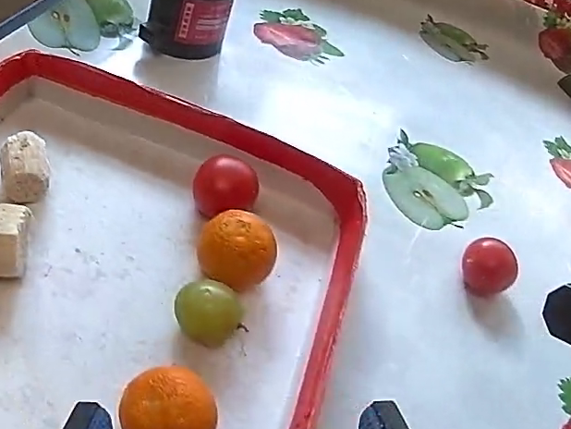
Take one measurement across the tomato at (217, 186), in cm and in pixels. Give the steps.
Actual size ~ 3.2 cm
Edges: (192, 192), (256, 177)
Apparent size = sqrt((256 - 192)**2 + (192 - 177)**2) = 66 px
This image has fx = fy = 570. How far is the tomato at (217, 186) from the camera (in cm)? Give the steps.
Distance from the camera = focal length * actual size / apparent size = 570 * 3.2 / 66 = 27.6 cm
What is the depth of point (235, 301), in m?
0.23
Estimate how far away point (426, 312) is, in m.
0.28
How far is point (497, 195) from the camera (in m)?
0.37
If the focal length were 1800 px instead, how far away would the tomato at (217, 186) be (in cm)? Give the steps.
Distance from the camera = focal length * actual size / apparent size = 1800 * 3.2 / 66 = 87.3 cm
